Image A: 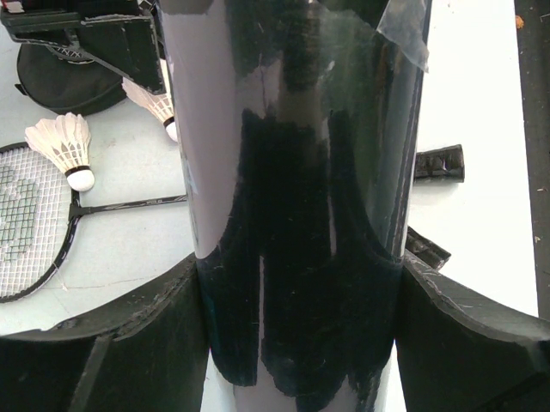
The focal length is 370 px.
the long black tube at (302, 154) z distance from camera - 8 centimetres
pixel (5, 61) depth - 57 centimetres
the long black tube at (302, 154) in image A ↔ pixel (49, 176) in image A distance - 49 centimetres
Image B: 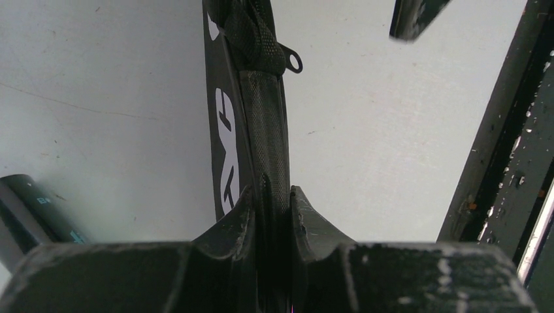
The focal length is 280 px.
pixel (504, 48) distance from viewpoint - 30 centimetres
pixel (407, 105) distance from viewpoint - 31 centimetres
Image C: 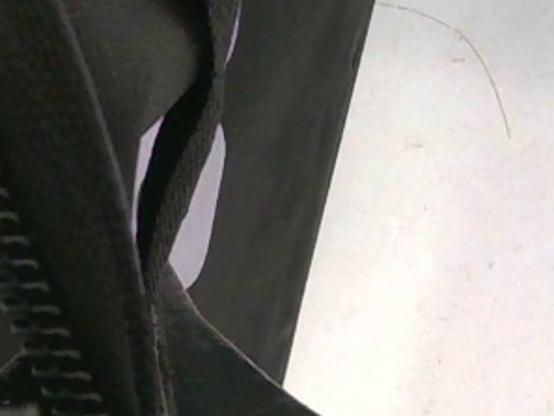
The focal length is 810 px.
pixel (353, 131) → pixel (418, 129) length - 2 centimetres
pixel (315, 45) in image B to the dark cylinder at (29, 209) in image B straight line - 36 centimetres
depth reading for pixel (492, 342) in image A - 6 centimetres
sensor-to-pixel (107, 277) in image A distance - 42 centimetres
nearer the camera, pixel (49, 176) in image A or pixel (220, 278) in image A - pixel (220, 278) in image A
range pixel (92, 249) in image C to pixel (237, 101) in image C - 15 centimetres
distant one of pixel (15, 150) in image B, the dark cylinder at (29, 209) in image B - pixel (15, 150) in image B
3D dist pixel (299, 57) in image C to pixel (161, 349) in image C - 14 centimetres
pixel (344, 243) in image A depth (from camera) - 9 centimetres
